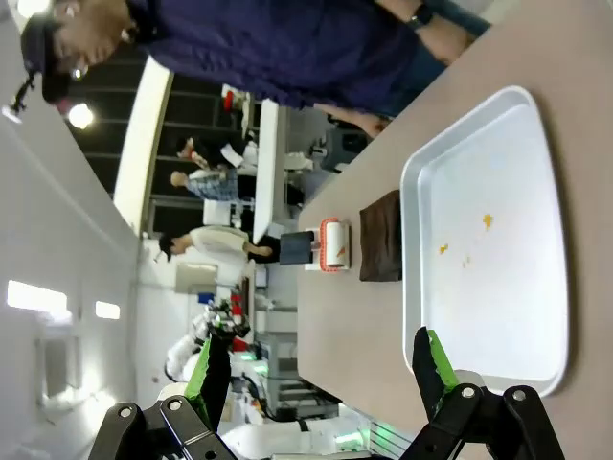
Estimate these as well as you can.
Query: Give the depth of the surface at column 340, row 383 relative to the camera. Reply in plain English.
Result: It's 0.83 m away.
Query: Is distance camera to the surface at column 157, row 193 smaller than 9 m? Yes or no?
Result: yes
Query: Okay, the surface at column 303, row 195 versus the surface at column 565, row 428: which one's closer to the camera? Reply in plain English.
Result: The surface at column 565, row 428 is the nearer one.
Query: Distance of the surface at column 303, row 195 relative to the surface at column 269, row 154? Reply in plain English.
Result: It's about 2.26 m.
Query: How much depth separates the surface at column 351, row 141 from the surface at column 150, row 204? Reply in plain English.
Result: The surface at column 150, row 204 is 3.62 m farther back.
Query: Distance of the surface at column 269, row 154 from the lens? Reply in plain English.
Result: I'd estimate 2.21 m.
